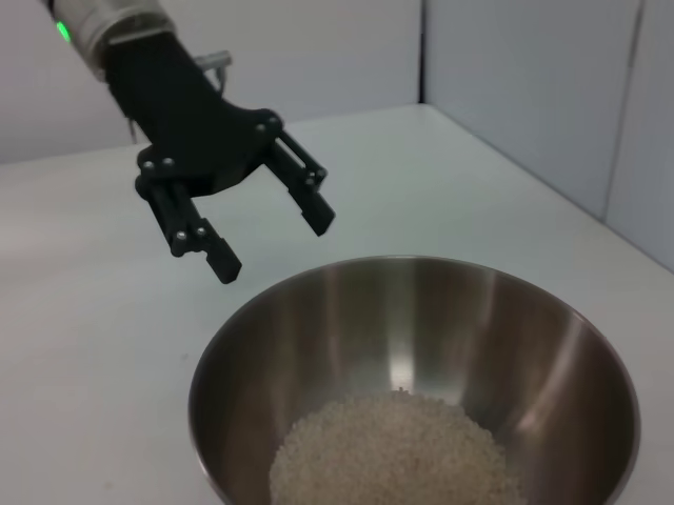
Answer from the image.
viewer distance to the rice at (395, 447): 39 centimeters.
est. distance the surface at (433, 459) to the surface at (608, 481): 12 centimeters.
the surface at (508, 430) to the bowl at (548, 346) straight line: 6 centimeters.
